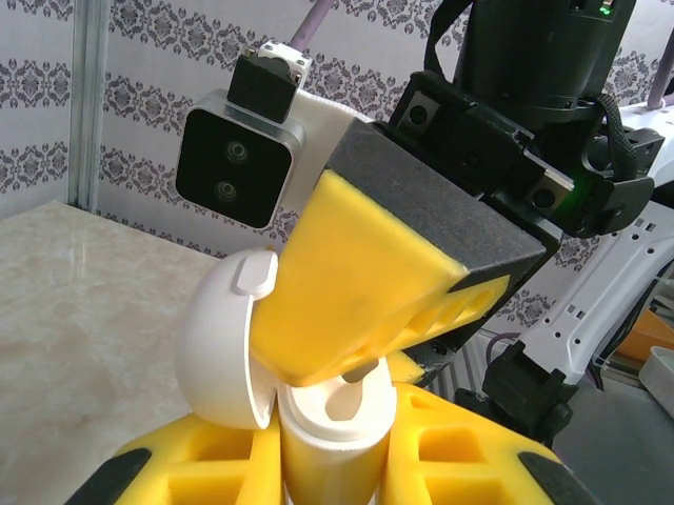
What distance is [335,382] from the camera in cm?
7.6

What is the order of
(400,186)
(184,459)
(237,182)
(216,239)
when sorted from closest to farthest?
1. (184,459)
2. (400,186)
3. (237,182)
4. (216,239)

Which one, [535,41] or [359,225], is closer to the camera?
[359,225]

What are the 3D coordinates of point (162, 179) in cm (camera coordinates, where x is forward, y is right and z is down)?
(78.5, -31.8, -14.6)

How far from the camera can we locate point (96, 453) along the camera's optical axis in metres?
0.367

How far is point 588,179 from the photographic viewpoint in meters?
0.205

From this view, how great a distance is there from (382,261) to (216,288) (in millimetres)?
30

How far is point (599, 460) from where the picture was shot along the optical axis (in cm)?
56.0

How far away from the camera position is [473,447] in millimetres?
66

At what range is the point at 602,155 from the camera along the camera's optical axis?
0.216m

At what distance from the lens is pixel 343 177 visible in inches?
3.14

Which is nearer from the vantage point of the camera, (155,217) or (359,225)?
(359,225)

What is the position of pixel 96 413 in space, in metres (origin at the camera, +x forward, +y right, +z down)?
(0.402, -0.229, 0.155)

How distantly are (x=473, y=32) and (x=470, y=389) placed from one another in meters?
0.553

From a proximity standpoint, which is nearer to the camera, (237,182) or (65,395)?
(237,182)

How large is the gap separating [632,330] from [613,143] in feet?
2.587

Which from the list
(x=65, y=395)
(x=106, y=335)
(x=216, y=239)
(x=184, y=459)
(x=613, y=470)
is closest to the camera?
(x=184, y=459)

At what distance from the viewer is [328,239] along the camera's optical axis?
7.6 cm

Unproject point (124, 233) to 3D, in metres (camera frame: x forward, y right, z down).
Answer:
(0.722, -0.359, -0.040)

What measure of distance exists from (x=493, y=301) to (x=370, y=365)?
4.1 cm

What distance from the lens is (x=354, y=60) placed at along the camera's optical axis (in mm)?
653

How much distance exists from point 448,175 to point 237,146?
0.237 ft

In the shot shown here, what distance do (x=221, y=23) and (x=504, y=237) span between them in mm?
716
